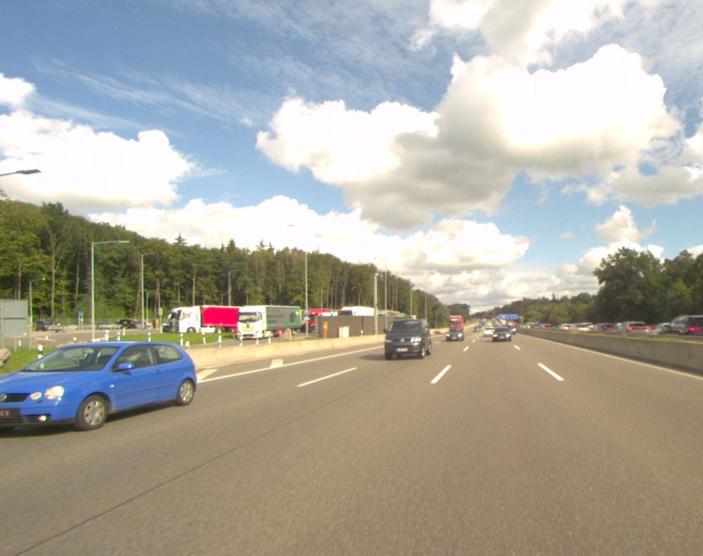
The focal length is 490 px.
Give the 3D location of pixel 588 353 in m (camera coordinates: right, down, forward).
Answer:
(12.06, 3.77, 22.58)

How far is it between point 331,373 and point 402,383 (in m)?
5.22

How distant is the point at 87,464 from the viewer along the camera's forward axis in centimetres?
739

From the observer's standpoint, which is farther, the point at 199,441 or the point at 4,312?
the point at 4,312

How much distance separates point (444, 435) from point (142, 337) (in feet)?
192

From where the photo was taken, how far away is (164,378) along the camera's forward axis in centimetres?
1097

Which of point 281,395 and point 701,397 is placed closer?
point 701,397

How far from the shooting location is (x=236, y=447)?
7645 mm

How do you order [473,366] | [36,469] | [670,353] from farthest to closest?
[473,366], [670,353], [36,469]

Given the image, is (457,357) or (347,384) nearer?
(347,384)

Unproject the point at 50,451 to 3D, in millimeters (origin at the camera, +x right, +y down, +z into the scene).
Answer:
(-4215, 2637, 8555)

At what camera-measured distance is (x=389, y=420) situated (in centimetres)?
877

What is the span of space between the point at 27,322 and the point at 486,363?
73.5 ft

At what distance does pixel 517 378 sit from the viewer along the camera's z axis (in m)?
14.0

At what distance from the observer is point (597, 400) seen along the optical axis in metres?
9.11

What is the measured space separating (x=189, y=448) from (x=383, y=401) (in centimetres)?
442

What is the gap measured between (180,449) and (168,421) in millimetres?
2786

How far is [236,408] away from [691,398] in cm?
977

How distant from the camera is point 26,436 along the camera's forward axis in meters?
9.82

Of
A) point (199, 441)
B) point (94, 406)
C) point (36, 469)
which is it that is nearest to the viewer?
point (36, 469)

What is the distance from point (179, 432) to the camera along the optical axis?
9235 mm

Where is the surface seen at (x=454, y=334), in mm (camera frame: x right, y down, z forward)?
(11258, 6052, 51354)

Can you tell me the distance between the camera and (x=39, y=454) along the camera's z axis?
8.33 metres
